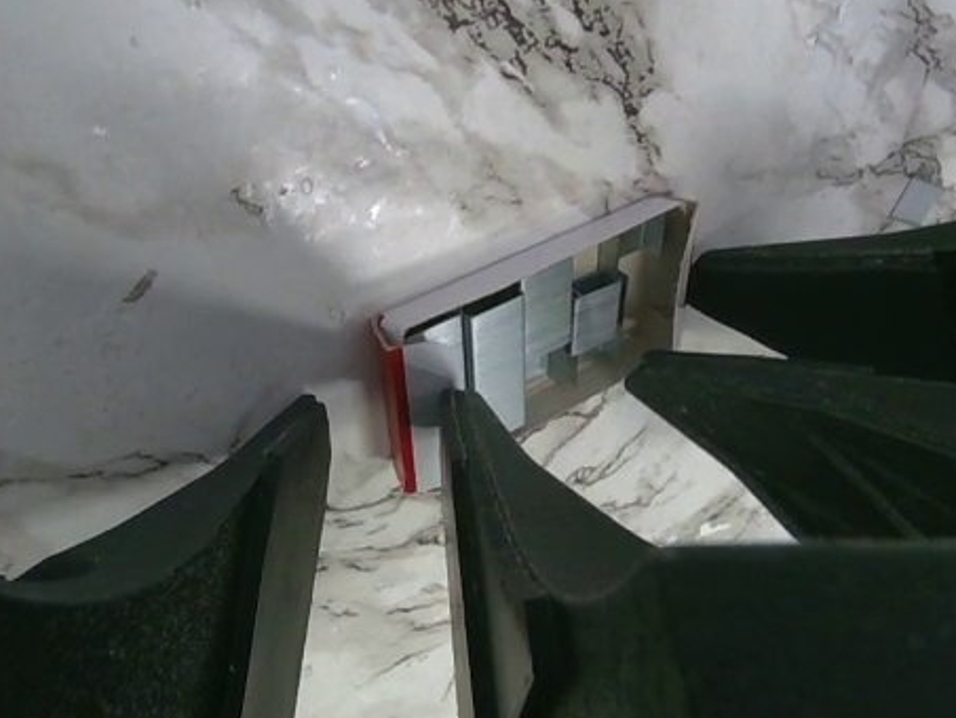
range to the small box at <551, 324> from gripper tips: 1.5in
